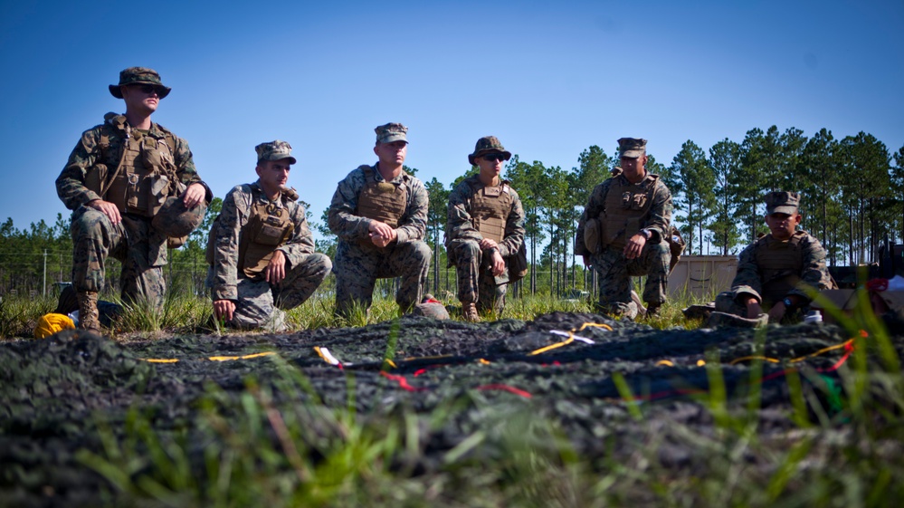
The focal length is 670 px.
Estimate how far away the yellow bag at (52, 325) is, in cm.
529.7
